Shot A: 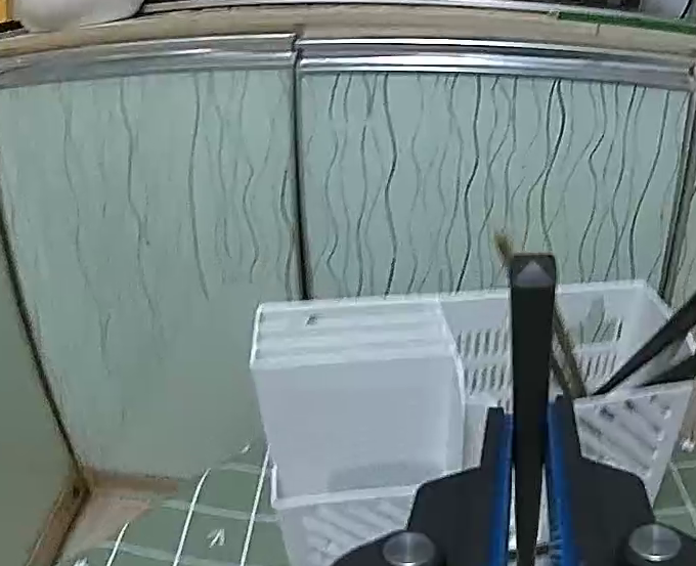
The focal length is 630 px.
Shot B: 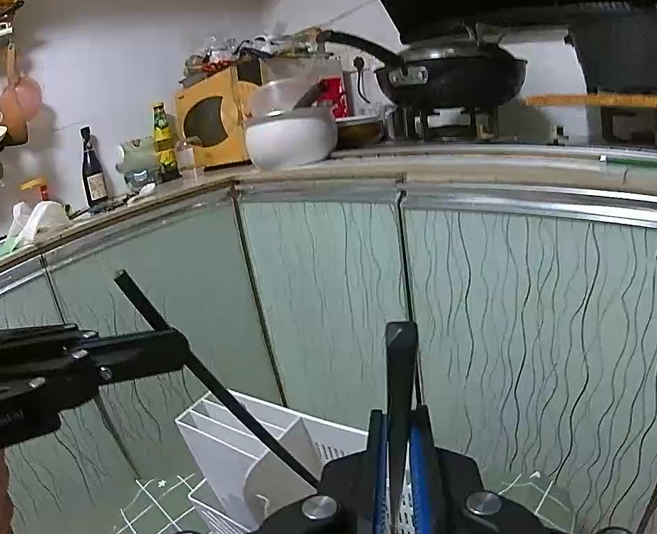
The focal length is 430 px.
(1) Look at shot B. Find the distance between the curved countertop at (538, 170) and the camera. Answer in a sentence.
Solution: The curved countertop at (538, 170) has a depth from the camera of 47.4 centimetres.
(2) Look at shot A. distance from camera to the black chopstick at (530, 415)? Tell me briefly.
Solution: The black chopstick at (530, 415) sits 10.1 centimetres from the camera.
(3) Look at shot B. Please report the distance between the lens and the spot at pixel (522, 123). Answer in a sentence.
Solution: Measured from the camera, the spot at pixel (522, 123) is 99.3 centimetres away.
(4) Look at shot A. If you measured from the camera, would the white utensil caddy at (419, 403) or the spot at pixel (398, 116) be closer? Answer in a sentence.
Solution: Comparing the white utensil caddy at (419, 403) with the spot at pixel (398, 116), the nearer to the camera is the white utensil caddy at (419, 403).
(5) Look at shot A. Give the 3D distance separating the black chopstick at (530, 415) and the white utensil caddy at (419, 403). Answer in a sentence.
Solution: The distance from the black chopstick at (530, 415) to the white utensil caddy at (419, 403) is 22.9 centimetres.
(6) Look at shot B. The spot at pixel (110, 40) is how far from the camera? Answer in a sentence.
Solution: The distance from the camera to the spot at pixel (110, 40) comes out to 117.0 centimetres.
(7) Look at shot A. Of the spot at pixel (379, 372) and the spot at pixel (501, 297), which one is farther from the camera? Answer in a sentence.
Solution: Checking the spot at pixel (501, 297) against the spot at pixel (379, 372), the farther from the camera turns out to be the spot at pixel (501, 297).
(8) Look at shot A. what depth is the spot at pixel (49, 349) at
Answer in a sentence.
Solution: Looking through the camera, the spot at pixel (49, 349) is about 90.1 centimetres away.
